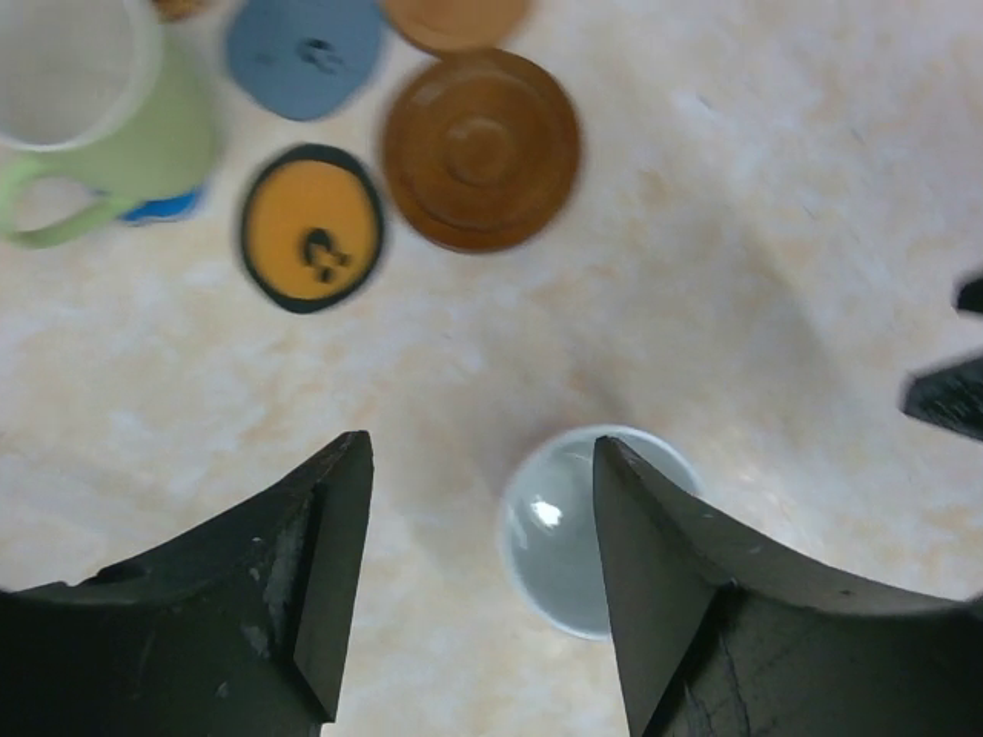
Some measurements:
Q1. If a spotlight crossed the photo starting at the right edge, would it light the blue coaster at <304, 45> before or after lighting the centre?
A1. after

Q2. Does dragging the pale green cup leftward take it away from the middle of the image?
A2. yes

